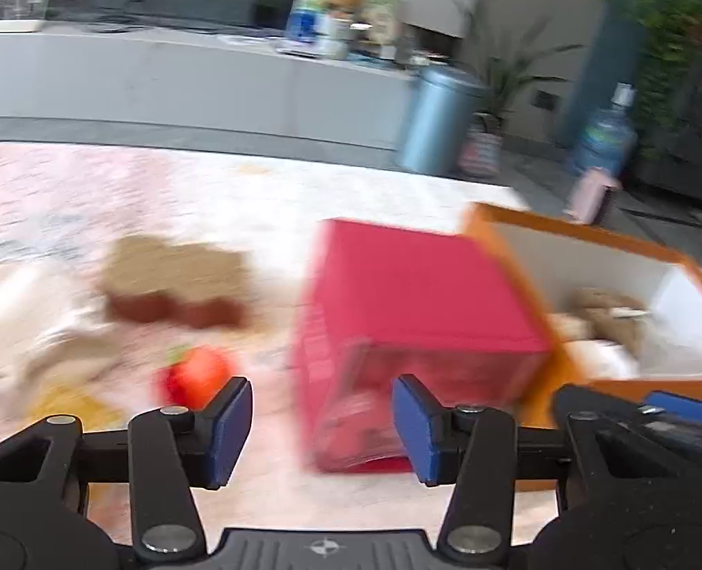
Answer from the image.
[request] What's the camera depth reading for the point at column 81, row 401?
[reply] ~0.26 metres
[request] The point at column 458, row 43 — depth?
[reply] ~2.02 metres
[request] Need to know the nearer one: the point at column 620, row 370 or the point at column 213, row 88.
[reply] The point at column 620, row 370
[request] what is distance of the point at column 597, row 175 to the camera
[reply] ~1.84 metres
[request] Which is at a greater distance from the camera, the point at column 193, row 103 or the point at column 261, row 247?
[reply] The point at column 193, row 103
